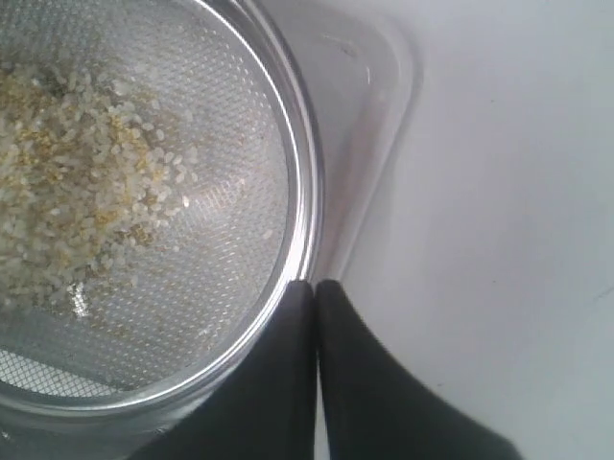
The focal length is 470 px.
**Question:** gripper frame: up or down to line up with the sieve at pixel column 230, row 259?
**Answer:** Down.

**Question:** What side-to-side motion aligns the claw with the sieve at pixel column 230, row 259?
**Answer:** 1.3 in to the left.

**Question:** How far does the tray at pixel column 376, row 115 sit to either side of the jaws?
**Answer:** 1.3 in to the right.

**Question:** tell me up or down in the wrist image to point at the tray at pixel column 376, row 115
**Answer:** Up.

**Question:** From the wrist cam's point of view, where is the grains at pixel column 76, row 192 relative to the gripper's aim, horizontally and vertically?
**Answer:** 3.9 in to the left; 0.2 in up.

